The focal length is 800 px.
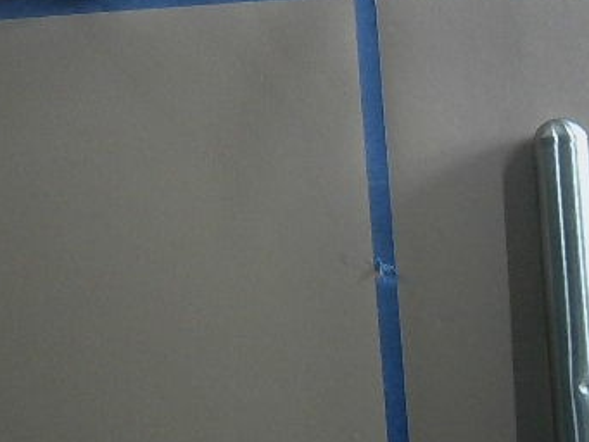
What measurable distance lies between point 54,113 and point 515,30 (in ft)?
0.709

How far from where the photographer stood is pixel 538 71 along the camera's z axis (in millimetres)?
366

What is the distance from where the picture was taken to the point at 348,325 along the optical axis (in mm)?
373

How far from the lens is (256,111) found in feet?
1.219

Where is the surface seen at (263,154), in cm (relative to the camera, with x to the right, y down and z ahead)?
(-1.4, -3.1, 37.2)

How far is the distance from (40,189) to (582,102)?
0.254 metres

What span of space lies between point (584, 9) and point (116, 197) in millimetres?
234

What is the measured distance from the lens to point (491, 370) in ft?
1.218

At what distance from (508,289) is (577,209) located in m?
0.049

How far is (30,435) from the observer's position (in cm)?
38.1

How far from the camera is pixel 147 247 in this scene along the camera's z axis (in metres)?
0.376

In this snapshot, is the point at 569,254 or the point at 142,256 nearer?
the point at 569,254

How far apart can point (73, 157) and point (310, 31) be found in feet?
0.405

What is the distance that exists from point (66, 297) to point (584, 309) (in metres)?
0.235

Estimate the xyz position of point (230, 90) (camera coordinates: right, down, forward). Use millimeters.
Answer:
(-29, -60, 372)

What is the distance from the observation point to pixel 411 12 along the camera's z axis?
1.204 ft

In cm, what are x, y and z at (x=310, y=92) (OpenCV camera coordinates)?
(0.7, -6.0, 37.0)

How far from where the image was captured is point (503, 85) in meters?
0.367

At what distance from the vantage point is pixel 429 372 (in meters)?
0.373

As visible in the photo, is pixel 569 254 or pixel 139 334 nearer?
pixel 569 254
